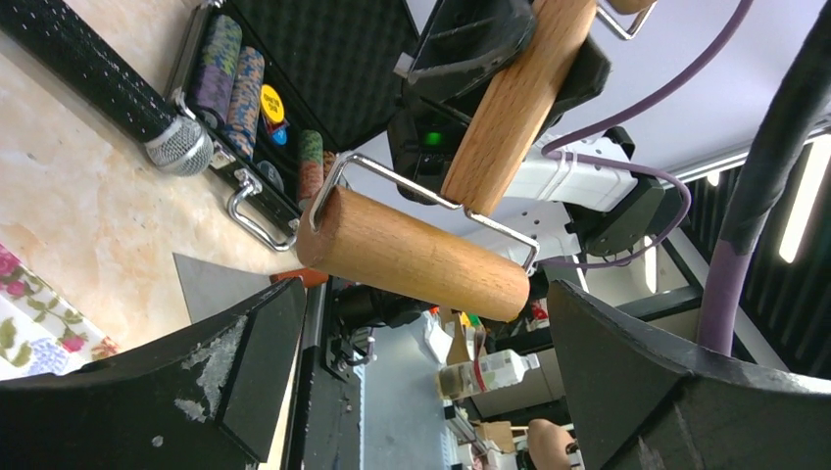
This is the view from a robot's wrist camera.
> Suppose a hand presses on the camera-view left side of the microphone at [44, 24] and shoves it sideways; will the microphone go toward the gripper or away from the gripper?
Toward the gripper
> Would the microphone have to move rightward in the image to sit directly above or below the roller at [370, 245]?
Yes
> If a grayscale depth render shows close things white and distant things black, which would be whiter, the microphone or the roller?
The roller
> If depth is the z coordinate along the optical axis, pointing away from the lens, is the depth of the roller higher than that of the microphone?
No
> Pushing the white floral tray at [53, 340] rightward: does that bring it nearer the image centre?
Yes
